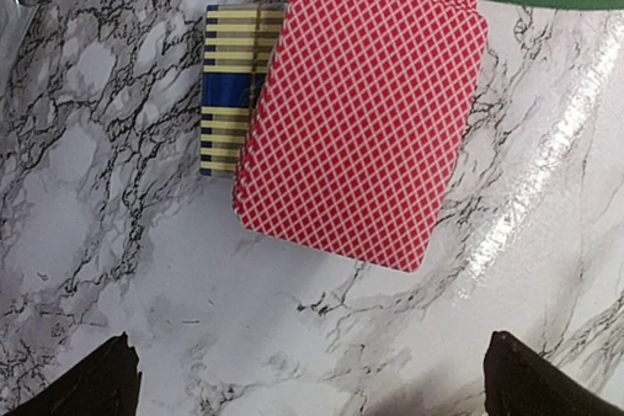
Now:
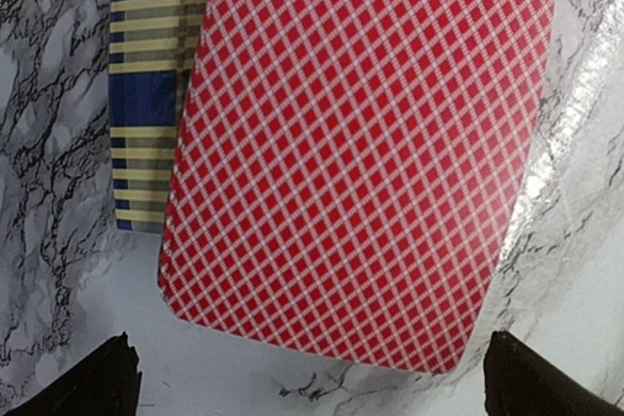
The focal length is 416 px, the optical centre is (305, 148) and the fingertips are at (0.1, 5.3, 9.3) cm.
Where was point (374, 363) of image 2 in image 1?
[367, 261]
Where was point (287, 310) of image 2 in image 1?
[315, 222]
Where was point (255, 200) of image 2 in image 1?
[301, 152]
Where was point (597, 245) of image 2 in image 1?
[532, 212]
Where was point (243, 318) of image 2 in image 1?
[287, 226]
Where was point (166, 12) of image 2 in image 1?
[245, 35]
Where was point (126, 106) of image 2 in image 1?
[214, 93]
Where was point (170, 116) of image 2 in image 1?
[245, 101]
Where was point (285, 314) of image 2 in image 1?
[314, 225]
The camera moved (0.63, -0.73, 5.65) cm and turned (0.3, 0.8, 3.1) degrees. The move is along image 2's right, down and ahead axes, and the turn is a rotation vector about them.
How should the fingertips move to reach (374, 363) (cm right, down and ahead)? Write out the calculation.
Match in image 1: (367, 261)
Lens distortion: too large to triangulate
Depth ≈ 7.7 cm
Right of the camera ≈ 1.4 cm
Down from the camera ≈ 4.4 cm
From the fingertips = (right, down, depth) − fingertips = (1.4, 4.4, 7.7) − (0.1, 5.3, 9.3) = (1.3, -0.9, -1.6) cm
Would closing now pinch that exact spot? maybe
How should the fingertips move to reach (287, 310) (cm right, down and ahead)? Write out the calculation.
Match in image 1: (315, 222)
Lens distortion: too large to triangulate
Depth ≈ 7.7 cm
Right of the camera ≈ -0.4 cm
Down from the camera ≈ 3.2 cm
From the fingertips = (right, down, depth) − fingertips = (-0.4, 3.2, 7.7) − (0.1, 5.3, 9.3) = (-0.5, -2.1, -1.6) cm
Would closing now pinch that exact spot? no
